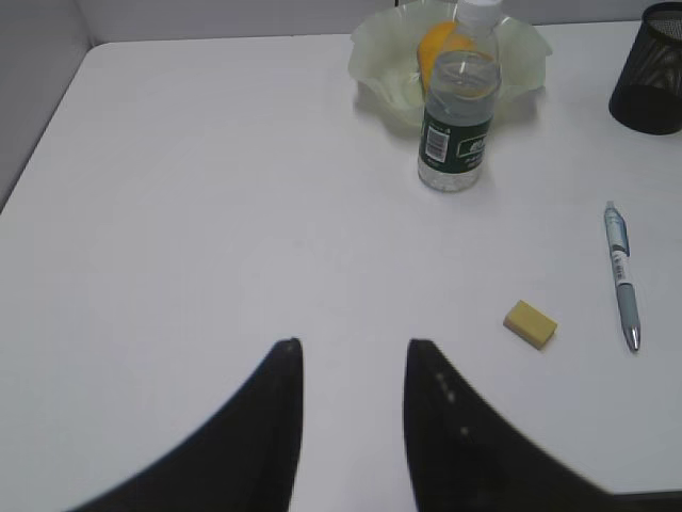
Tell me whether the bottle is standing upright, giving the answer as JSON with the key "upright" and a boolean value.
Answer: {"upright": true}
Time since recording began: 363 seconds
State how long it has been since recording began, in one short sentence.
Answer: It has been 363 seconds since recording began.
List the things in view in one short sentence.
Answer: In view are a water bottle, a pale bowl holding an orange-yellow fruit, a black mesh holder, a pen, a small yellow block and a white table, with two dark gripper fingers at the bottom.
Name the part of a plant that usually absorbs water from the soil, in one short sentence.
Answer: The roots usually absorb water from the soil.
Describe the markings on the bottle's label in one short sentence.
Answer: The label is dark green with a white barcode panel and a pale design.
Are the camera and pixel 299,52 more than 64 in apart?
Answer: No
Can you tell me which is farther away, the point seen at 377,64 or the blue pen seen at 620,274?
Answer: The point seen at 377,64
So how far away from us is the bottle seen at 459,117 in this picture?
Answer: About 16.8 in
